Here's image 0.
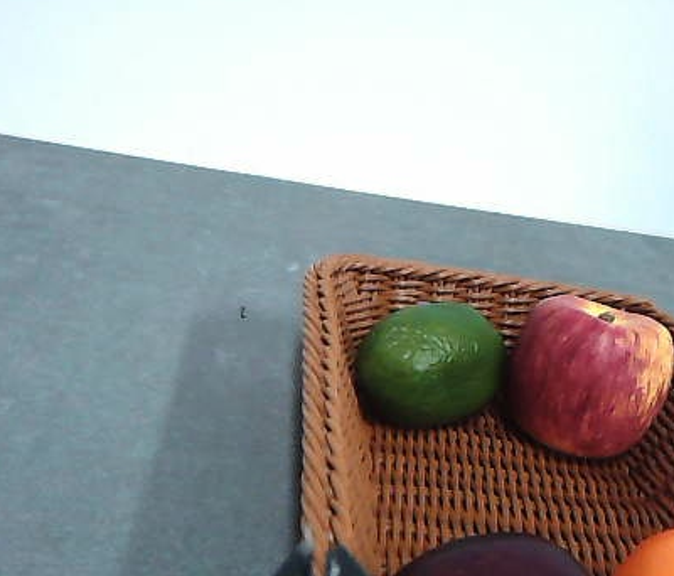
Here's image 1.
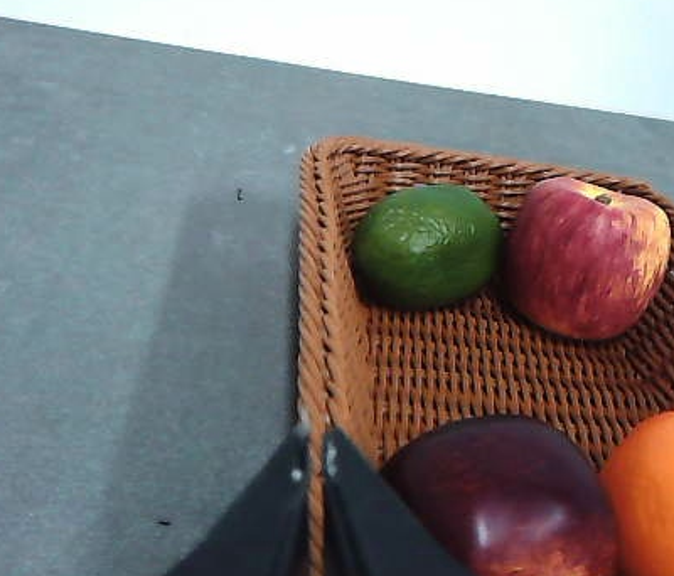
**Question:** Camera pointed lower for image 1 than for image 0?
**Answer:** yes

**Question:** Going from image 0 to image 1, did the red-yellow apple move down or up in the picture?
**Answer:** up

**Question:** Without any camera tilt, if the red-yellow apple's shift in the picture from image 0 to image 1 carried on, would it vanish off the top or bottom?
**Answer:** top

